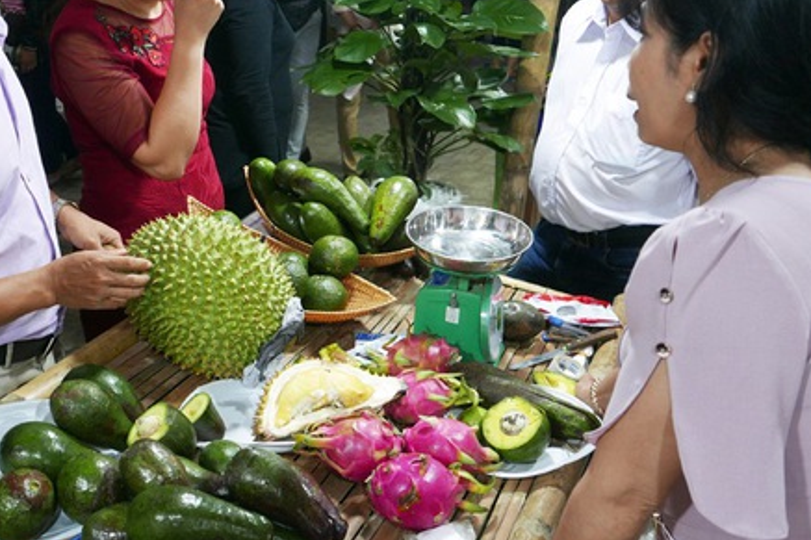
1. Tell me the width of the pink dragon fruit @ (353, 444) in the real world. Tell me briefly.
Close to 0.3 feet.
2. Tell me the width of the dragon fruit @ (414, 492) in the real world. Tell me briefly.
Close to 0.3 feet.
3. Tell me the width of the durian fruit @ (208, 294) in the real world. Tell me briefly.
Close to 0.8 feet.
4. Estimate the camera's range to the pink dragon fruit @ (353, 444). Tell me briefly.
4.4 feet from the camera.
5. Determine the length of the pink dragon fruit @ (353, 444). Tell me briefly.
0.4 feet or so.
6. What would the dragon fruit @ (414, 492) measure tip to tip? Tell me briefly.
My estimate is 0.4 feet.
